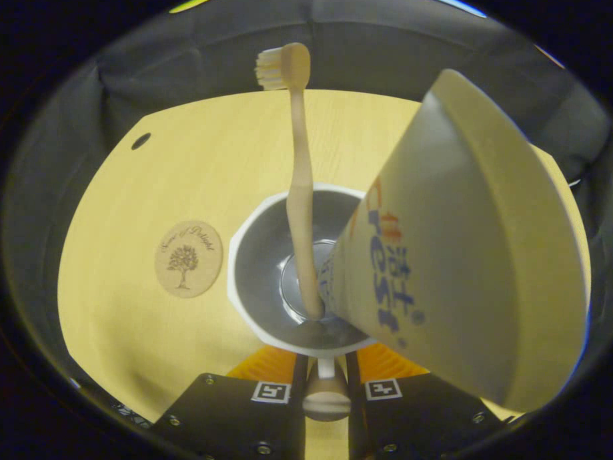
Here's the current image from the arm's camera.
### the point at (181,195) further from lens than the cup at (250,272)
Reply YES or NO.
YES

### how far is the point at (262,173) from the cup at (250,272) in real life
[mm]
About 165 mm

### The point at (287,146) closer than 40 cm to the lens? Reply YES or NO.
YES

